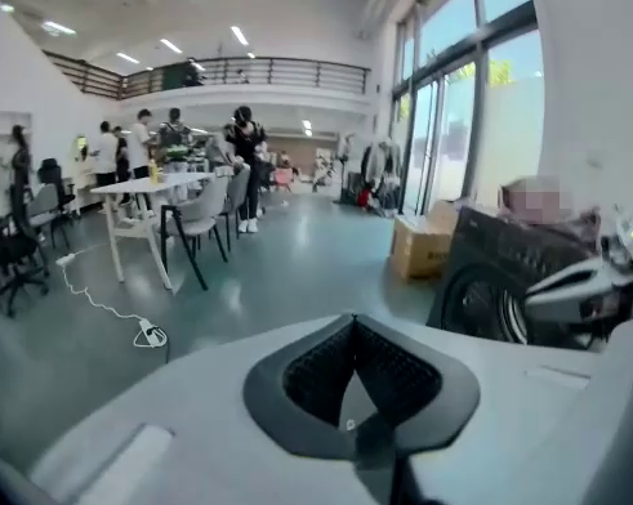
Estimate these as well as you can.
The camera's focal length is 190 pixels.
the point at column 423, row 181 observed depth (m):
2.58
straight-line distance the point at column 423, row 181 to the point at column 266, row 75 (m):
5.04
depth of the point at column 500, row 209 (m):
0.51
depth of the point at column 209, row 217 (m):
1.33
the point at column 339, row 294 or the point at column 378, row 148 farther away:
point at column 378, row 148
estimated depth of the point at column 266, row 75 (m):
4.03
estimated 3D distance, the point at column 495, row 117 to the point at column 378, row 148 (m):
2.19
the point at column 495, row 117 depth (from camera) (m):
1.13
